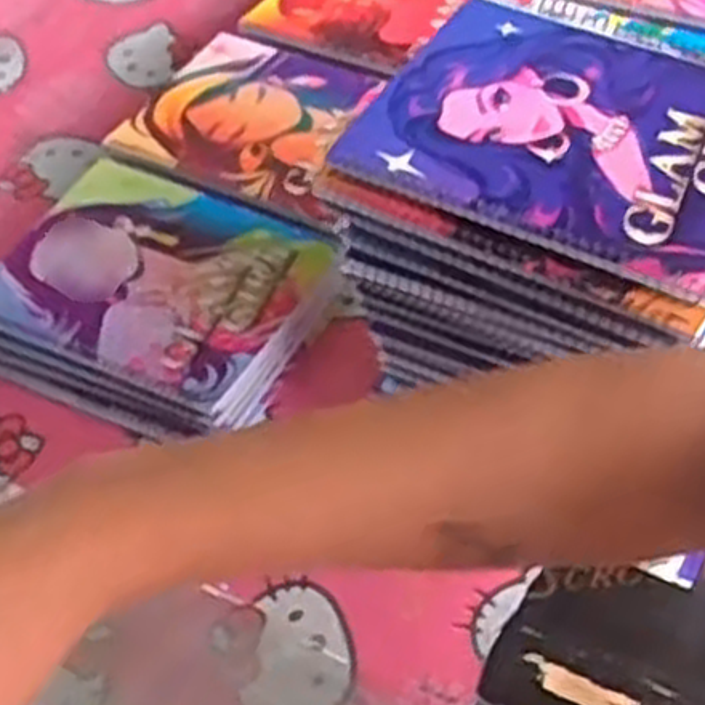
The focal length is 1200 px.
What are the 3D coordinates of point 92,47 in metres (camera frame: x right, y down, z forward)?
(-0.223, -0.264, 1.056)

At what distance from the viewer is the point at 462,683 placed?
25.22 inches

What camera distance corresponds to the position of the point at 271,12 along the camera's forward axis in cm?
97.9

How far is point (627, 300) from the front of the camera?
50.2 cm

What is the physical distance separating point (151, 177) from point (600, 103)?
0.389 metres

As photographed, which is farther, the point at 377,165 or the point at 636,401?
the point at 377,165

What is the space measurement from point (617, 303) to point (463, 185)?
0.094 metres

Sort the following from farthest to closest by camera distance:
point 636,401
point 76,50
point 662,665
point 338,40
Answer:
point 76,50 → point 338,40 → point 662,665 → point 636,401

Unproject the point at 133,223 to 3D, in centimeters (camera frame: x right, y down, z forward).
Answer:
(-14.6, -8.8, 83.3)

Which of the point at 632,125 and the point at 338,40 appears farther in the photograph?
the point at 338,40

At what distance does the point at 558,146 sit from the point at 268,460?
24.3 centimetres

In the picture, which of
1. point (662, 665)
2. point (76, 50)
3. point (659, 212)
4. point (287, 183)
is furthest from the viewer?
point (76, 50)

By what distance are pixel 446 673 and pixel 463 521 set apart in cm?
27.9

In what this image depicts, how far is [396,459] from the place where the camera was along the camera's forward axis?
0.389 metres

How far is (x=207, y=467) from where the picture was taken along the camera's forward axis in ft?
1.283

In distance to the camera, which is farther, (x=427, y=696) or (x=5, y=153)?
(x=5, y=153)

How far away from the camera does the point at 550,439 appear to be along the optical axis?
387mm

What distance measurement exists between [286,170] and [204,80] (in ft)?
0.371

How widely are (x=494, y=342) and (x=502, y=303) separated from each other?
4.0 centimetres

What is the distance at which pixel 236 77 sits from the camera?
924 mm

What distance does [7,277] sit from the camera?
82.1 centimetres

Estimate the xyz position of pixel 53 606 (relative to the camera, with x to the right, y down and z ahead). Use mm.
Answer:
(-88, 75, 383)

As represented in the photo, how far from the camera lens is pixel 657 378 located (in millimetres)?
387
